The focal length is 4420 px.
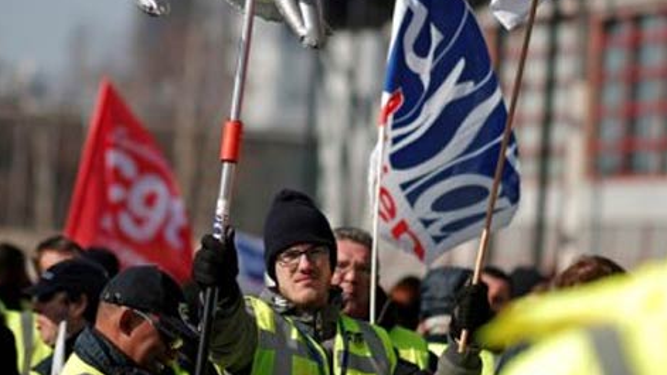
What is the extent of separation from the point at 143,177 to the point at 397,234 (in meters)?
11.1

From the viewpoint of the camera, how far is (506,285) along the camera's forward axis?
22.4 m

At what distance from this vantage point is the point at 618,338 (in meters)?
5.56

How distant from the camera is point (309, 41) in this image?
16590 mm

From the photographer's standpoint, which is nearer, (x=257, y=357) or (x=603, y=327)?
(x=603, y=327)

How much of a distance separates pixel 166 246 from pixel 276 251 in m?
15.0

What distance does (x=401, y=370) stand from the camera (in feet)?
46.7

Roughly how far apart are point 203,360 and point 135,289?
1.23 metres

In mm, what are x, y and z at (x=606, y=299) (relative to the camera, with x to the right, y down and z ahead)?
(353, 145, 5718)

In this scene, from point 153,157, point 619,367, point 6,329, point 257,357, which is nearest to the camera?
point 619,367

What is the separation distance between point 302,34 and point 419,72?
226cm

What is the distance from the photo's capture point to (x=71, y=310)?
60.2 feet

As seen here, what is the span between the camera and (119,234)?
29.1m

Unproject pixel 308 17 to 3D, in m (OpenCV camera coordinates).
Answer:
(-0.10, -0.65, 16.89)

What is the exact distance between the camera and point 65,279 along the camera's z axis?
18.4m

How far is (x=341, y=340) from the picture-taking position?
1377 cm

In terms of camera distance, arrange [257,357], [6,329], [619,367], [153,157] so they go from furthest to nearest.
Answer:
[153,157], [6,329], [257,357], [619,367]

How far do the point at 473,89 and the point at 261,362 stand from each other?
5830 mm

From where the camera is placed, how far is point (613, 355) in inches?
217

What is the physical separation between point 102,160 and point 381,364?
15.7m

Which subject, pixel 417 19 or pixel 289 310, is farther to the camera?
pixel 417 19

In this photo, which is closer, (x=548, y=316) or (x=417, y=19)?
(x=548, y=316)

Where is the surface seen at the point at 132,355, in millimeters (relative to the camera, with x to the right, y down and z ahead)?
(-635, 532, 13970)
